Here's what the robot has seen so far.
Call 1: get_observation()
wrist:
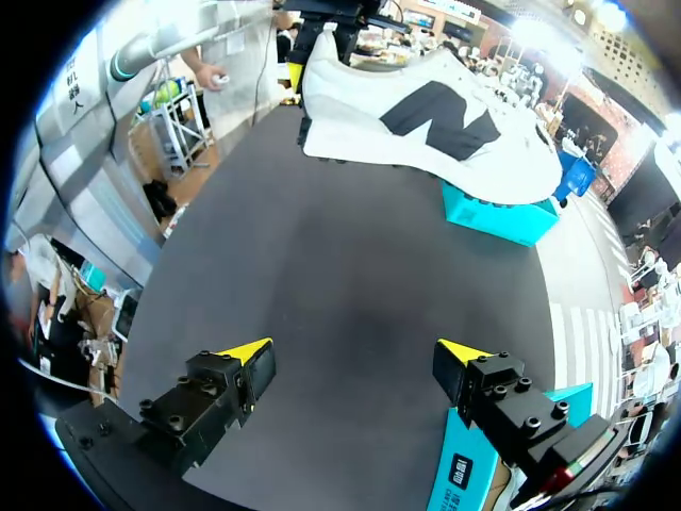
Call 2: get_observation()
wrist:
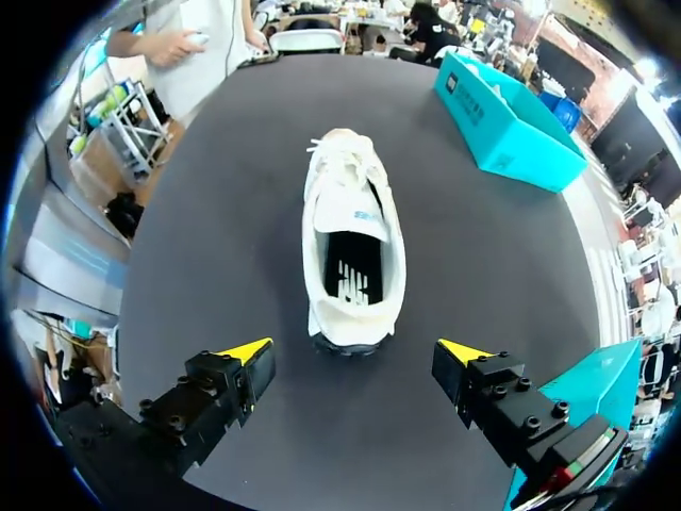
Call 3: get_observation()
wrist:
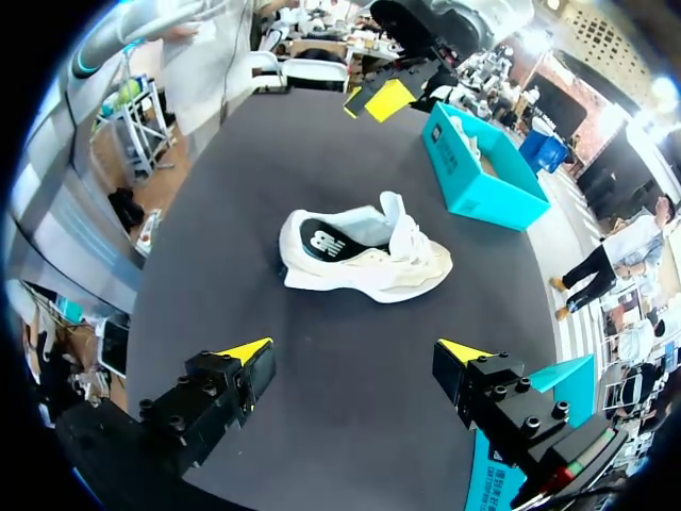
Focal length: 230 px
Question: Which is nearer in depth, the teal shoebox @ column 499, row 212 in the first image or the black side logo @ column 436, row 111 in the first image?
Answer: The black side logo

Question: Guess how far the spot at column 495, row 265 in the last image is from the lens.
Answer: 46.0 cm

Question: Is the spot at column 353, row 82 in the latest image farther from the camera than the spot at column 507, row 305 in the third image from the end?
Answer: Yes

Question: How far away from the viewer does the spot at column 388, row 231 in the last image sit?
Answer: 32.9 cm

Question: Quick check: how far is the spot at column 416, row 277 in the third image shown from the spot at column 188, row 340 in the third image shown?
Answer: 37.8 cm

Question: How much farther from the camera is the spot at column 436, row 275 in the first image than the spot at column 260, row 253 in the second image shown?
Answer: 16.3 cm

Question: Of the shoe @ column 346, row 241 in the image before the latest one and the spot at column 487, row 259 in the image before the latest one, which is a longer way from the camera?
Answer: The spot at column 487, row 259 in the image before the latest one

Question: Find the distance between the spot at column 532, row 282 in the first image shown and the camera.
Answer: 45.4 cm

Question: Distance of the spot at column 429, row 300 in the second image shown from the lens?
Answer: 26.4 cm

